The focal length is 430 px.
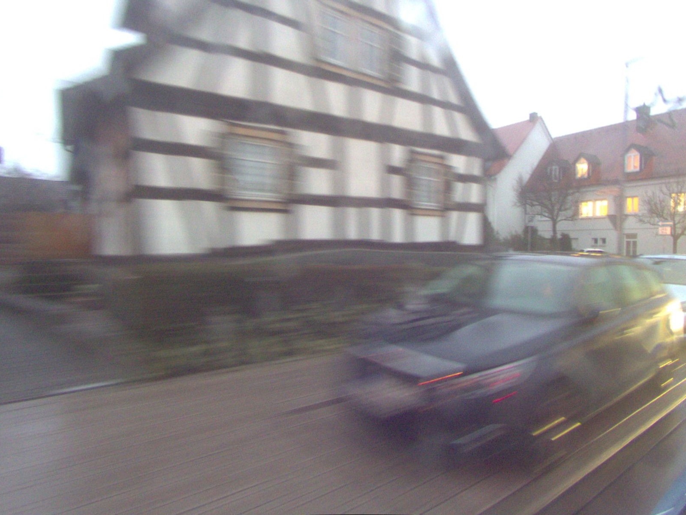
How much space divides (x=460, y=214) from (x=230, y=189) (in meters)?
5.69

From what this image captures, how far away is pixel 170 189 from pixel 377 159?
411 cm

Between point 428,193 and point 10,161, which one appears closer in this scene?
point 428,193

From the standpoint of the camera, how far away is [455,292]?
433cm

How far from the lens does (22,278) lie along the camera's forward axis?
8.87 m

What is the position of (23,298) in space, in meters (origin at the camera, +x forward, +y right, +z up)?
(7.02, -5.08, -0.63)

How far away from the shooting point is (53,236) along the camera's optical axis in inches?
372

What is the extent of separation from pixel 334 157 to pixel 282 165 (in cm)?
112

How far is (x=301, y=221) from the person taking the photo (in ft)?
26.0

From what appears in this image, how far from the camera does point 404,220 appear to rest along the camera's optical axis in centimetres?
931

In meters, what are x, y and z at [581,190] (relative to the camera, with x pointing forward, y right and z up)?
(33.20, 19.10, 5.13)

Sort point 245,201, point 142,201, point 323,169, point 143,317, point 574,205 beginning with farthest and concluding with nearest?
1. point 574,205
2. point 323,169
3. point 245,201
4. point 142,201
5. point 143,317

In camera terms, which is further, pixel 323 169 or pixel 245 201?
pixel 323 169

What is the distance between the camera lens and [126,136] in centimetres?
633

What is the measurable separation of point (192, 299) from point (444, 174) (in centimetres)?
695

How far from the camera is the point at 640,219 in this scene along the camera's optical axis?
29515 mm

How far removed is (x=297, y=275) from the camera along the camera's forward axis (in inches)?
218

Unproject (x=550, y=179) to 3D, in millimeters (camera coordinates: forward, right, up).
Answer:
(30516, 15272, 5540)

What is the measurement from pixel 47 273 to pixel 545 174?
31.1m

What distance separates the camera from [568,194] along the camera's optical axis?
2850cm

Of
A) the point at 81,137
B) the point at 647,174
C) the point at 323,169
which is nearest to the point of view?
the point at 323,169

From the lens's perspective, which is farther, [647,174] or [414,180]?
[647,174]

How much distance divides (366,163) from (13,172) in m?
37.3
